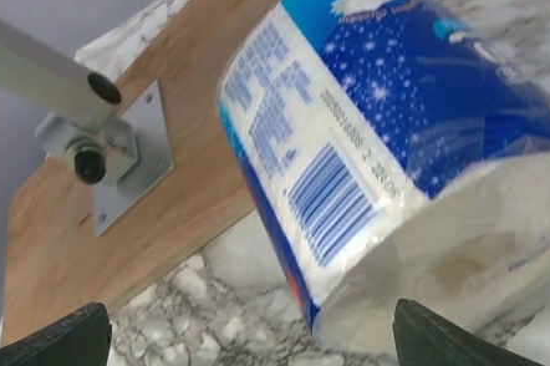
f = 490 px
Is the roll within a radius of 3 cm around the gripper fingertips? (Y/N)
N.
